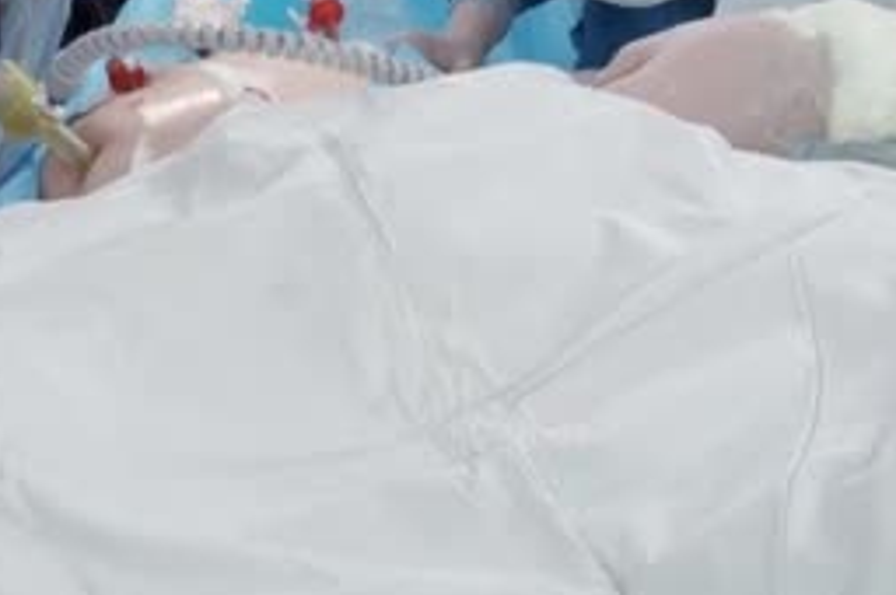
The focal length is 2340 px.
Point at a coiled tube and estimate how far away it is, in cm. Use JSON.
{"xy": [229, 43], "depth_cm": 143.5}
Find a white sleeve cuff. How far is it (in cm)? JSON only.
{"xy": [869, 71], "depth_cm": 131.7}
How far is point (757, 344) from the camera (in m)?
1.117
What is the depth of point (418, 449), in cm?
110.3
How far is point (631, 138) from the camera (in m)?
1.234
